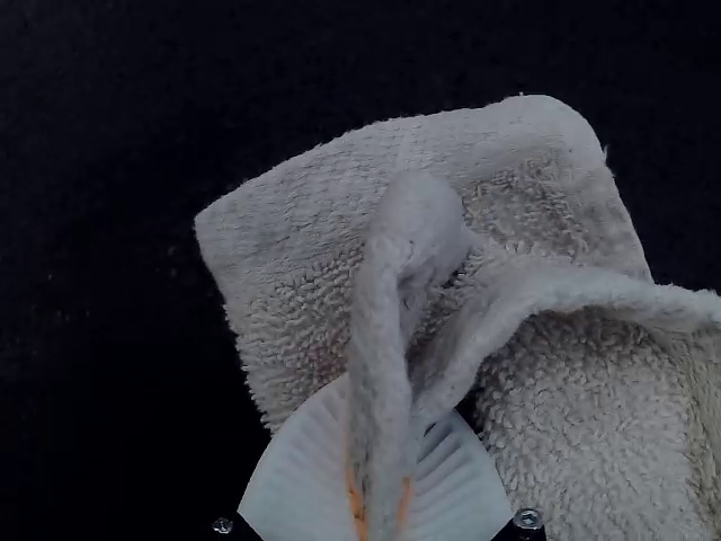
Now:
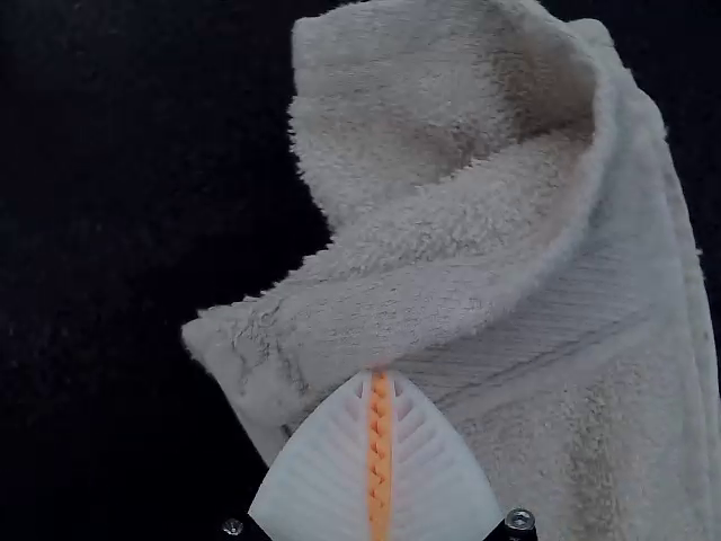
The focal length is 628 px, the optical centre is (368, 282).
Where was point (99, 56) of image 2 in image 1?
out of view
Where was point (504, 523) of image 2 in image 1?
on the gripper
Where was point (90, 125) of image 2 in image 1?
out of view
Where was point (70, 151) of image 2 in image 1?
out of view
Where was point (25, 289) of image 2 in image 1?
out of view
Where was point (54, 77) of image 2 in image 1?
out of view
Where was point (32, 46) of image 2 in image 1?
out of view
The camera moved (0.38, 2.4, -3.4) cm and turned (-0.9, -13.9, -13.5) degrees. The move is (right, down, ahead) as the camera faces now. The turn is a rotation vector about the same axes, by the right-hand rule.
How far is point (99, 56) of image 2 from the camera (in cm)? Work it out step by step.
In image 1: out of view, so can't triangulate
Depth: about 23.1 cm
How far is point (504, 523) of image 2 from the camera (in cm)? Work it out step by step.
In image 1: it moves with the camera, so can't triangulate
Depth: about 9.8 cm
